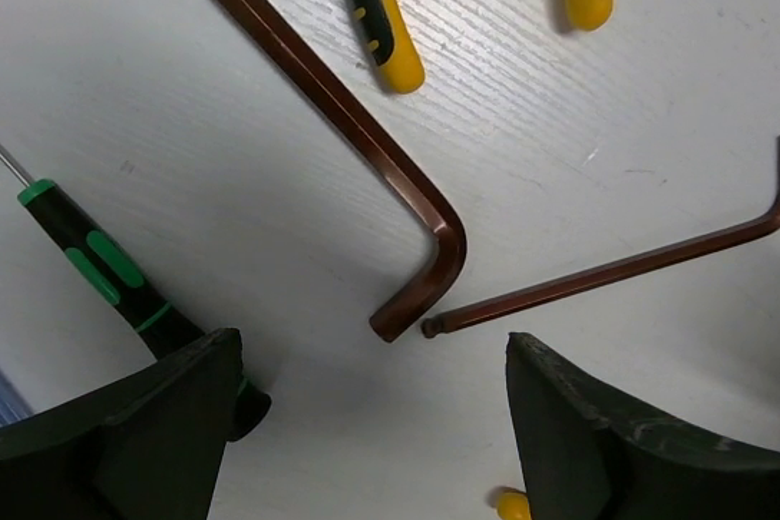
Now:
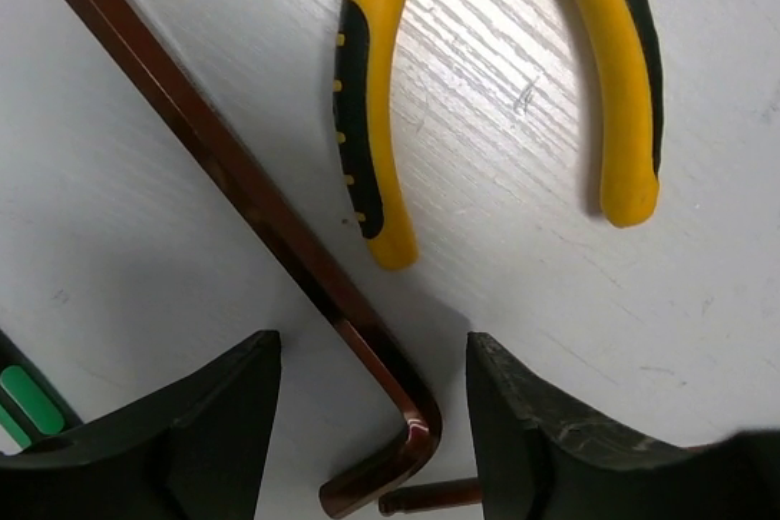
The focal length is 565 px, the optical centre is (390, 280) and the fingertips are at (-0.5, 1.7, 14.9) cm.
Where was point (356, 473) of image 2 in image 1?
[398, 298]
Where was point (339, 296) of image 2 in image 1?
[363, 124]
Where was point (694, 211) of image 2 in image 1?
[646, 19]
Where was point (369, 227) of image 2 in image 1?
[382, 51]
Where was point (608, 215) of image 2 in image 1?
[576, 22]
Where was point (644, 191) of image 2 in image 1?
out of view
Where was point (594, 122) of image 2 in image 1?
out of view
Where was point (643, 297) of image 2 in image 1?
[616, 103]
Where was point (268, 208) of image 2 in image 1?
[295, 50]
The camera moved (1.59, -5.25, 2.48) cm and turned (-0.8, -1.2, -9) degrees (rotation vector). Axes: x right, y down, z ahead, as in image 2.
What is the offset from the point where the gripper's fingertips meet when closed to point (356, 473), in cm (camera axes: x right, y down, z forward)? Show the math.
In image 1: (398, 298)
Lens distortion: small
Corrected for the turn = (398, 298) rotated by (0.8, 1.2, 9) degrees = (407, 292)
Disparity in y = 292 − 473 = -181 px
Pixels from centre = 292 − 280 = 12 px
Depth = (focal length × move down − pixels from centre × move ahead) / disparity = (565 × (-5.25) − 12 × 2.48) / (-181) = (-2966.25 − 29.76) / (-181) = -2996.01 / (-181) = 16.6 cm
Right of the camera = (x − centre x) × depth / focal length = (356 − 390) × 16.6 / 565 = -1.0 cm
Down from the camera = (y − centre y) × depth / focal length = (473 − 280) × 16.6 / 565 = 5.7 cm
From the fingertips = (right, down, depth) − fingertips = (-1.0, 5.7, 16.6) − (-0.5, 1.7, 14.9) = (-0.5, 4.0, 1.7) cm
Between the fingers? no
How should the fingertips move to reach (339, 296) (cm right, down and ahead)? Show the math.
In image 1: (363, 124)
Lens distortion: small
Corrected for the turn = (363, 124) rotated by (0.8, 1.2, 9) degrees = (400, 114)
Disparity in y = 114 − 296 = -182 px
Pixels from centre = 114 − 280 = -166 px
Depth = (focal length × move down − pixels from centre × move ahead) / disparity = (565 × (-5.25) − (-166) × 2.48) / (-182) = (-2966.25 − (-411.68)) / (-182) = -2554.57 / (-182) = 14.0 cm
Right of the camera = (x − centre x) × depth / focal length = (339 − 390) × 14.0 / 565 = -1.3 cm
Down from the camera = (y − centre y) × depth / focal length = (296 − 280) × 14.0 / 565 = 0.4 cm
From the fingertips = (right, down, depth) − fingertips = (-1.3, 0.4, 14.0) − (-0.5, 1.7, 14.9) = (-0.8, -1.3, -0.9) cm
Between the fingers? maybe
